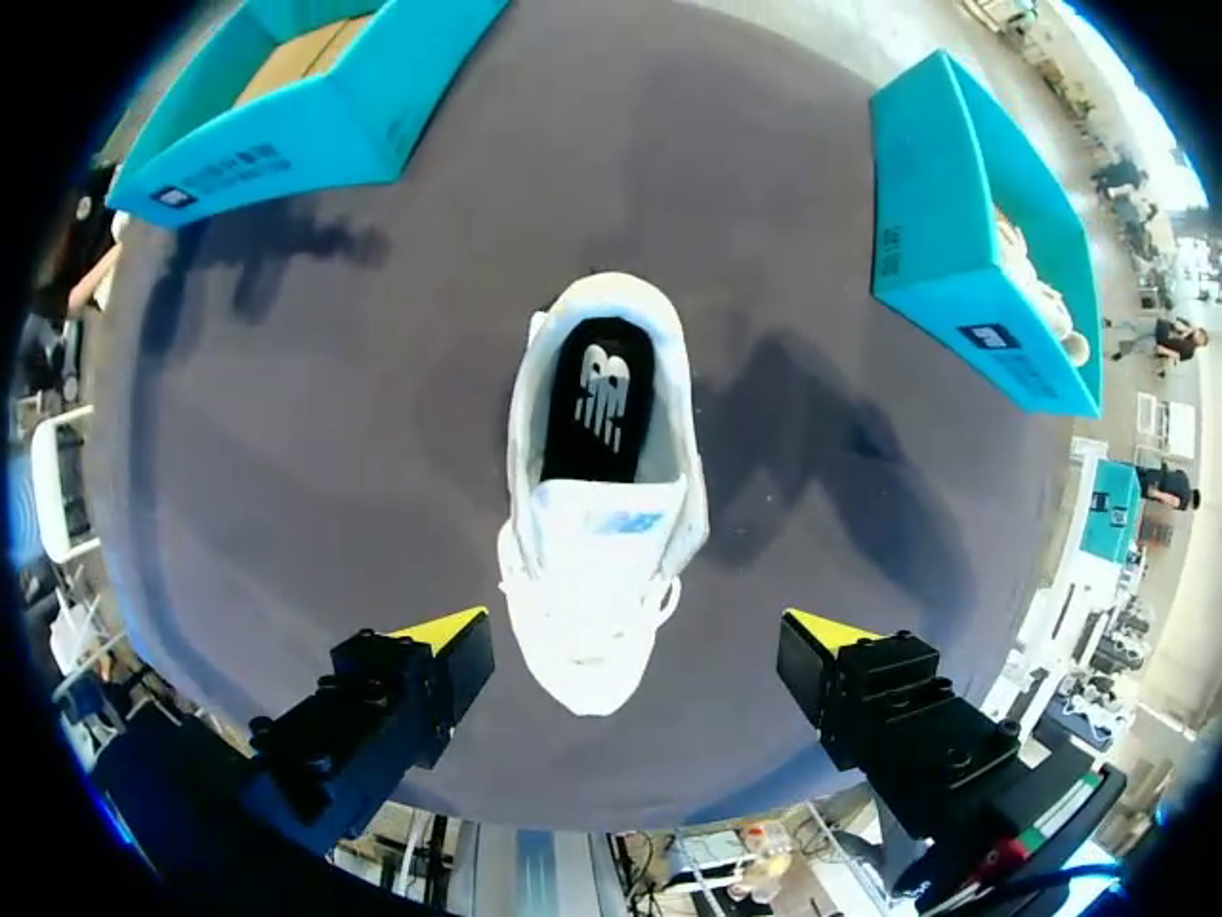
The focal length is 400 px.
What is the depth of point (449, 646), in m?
0.081
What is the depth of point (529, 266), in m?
0.242
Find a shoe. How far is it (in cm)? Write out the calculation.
Position in the image: (600, 535)
Edge pixels: (510, 493), (705, 493)
Size in the image = 705 − 510 = 195 px
True size ≈ 8.7 cm
Depth = focal length × true size / size in the image = 400 × 8.7 / 195 = 17.8 cm
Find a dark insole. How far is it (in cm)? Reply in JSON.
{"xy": [604, 362], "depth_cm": 22.5}
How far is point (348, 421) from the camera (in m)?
0.235
